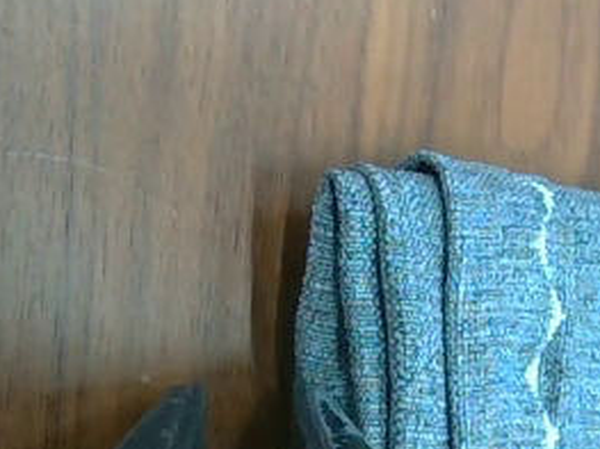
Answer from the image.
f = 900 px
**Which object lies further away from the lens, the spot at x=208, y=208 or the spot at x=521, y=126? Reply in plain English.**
Between the spot at x=521, y=126 and the spot at x=208, y=208, the one that lies farther from the camera is the spot at x=521, y=126.

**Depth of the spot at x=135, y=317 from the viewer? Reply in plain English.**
The camera depth at the spot at x=135, y=317 is 147 millimeters.

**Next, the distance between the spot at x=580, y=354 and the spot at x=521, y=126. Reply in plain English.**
The real-world distance between the spot at x=580, y=354 and the spot at x=521, y=126 is approximately 55 millimeters.

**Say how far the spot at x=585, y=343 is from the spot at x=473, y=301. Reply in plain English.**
The Euclidean distance from the spot at x=585, y=343 to the spot at x=473, y=301 measures 27 millimeters.

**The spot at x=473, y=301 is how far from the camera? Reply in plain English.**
The range from the camera to the spot at x=473, y=301 is 145 millimeters.

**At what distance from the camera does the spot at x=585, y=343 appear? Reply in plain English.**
From where the picture was taken, the spot at x=585, y=343 is about 159 millimeters away.

